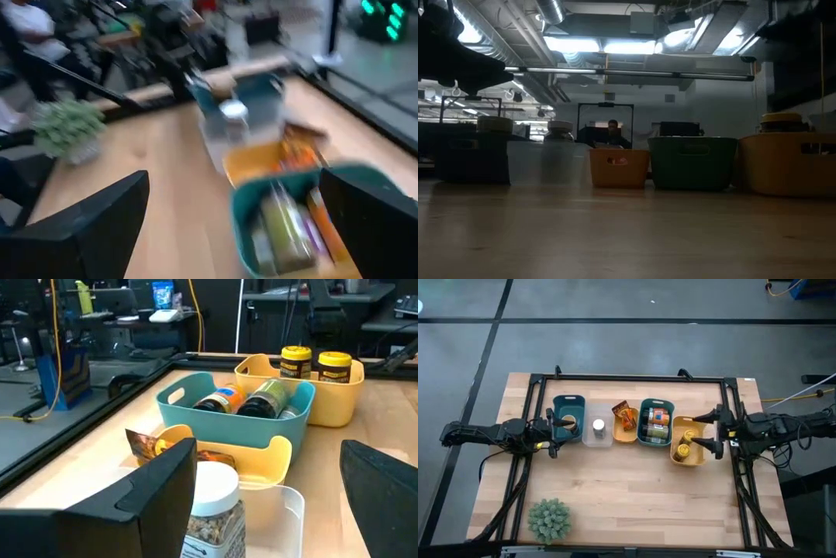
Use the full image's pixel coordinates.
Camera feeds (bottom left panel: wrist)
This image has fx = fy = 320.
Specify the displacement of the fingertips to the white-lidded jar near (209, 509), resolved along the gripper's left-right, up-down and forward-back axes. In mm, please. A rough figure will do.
That's 25 millimetres to the left, 78 millimetres down and 68 millimetres forward.

